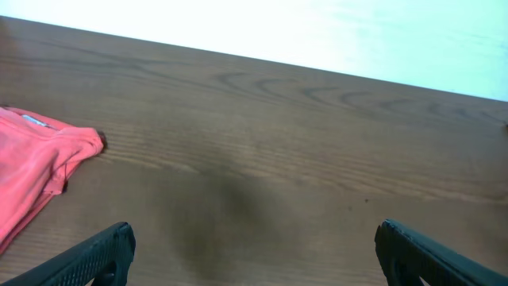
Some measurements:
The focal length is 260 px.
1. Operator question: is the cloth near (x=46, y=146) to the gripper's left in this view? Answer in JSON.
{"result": true}
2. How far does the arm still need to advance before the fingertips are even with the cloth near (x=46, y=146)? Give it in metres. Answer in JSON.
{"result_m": 0.248}
